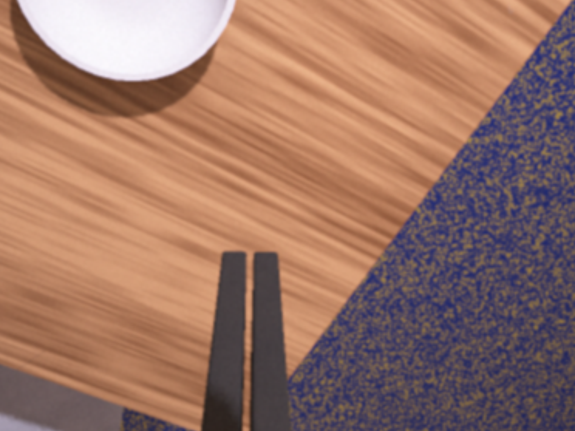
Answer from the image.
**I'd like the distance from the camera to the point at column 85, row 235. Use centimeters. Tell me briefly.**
I'd say 29.1 cm.

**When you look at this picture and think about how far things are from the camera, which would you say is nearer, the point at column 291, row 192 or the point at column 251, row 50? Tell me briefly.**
The point at column 251, row 50 is nearer the lens.

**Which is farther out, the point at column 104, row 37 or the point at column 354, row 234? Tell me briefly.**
The point at column 354, row 234 is deeper.

